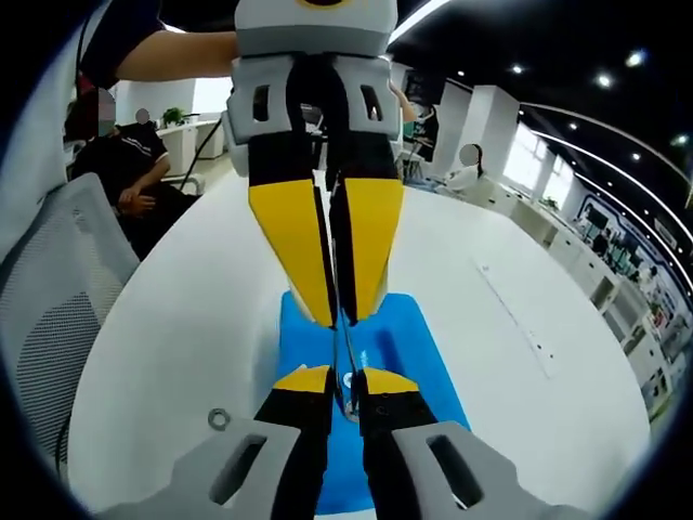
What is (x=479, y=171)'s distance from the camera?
180.7 cm

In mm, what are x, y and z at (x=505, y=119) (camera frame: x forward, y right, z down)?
(2737, 2777, -2580)

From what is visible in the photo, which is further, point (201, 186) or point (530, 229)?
point (530, 229)

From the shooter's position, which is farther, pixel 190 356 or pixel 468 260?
pixel 468 260

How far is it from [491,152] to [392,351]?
4.374 metres

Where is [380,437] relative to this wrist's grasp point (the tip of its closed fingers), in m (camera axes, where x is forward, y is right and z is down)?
(-0.070, 0.006, -0.009)

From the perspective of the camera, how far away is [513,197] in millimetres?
2301

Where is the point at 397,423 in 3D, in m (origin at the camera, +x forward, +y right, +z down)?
(0.061, 0.016, 0.052)

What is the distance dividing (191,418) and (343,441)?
12.3cm

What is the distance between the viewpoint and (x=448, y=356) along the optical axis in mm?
226

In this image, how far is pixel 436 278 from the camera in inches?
13.56

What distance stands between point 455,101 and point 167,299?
4.912 meters

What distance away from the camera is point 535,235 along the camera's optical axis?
2.270 metres

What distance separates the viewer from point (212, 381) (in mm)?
150

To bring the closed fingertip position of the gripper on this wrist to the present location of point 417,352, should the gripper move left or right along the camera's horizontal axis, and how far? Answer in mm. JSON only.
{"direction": "right", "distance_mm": 56}

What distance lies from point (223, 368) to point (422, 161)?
8.268ft

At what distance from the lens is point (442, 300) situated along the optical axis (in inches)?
11.95

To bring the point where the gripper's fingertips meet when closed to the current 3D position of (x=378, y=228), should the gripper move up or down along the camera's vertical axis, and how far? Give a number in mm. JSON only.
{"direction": "up", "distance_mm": 74}

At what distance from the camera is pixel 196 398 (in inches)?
5.23

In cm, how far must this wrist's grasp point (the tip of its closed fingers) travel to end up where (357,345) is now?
9.4

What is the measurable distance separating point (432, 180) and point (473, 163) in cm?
53.6

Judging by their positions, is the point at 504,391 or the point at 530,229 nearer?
the point at 504,391

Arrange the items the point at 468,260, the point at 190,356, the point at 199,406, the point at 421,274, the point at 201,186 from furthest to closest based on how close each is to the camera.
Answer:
the point at 201,186 > the point at 468,260 > the point at 421,274 > the point at 190,356 > the point at 199,406

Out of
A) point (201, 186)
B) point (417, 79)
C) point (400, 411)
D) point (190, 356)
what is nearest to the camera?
point (400, 411)

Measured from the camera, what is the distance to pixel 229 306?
0.721 feet

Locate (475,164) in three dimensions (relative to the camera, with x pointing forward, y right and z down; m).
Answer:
(1.785, 1.207, -0.957)

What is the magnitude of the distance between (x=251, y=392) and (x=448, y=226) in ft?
1.819
